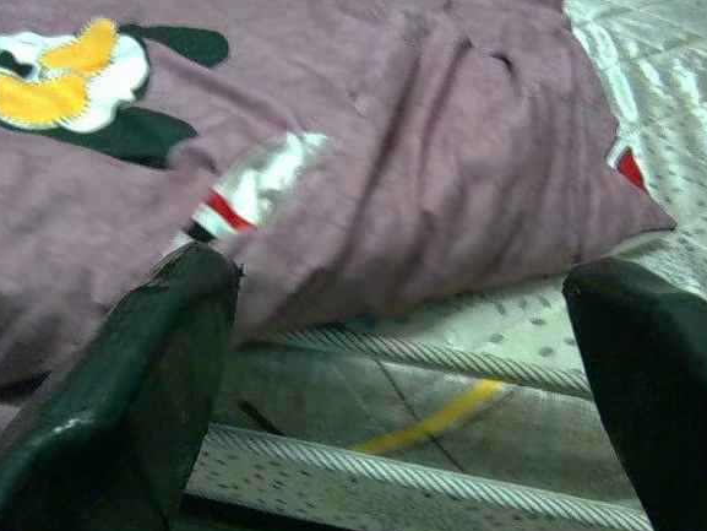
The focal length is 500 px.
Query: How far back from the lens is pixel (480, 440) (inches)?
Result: 10.4 in
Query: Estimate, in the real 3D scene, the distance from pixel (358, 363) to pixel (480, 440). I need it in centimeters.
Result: 7.8 cm
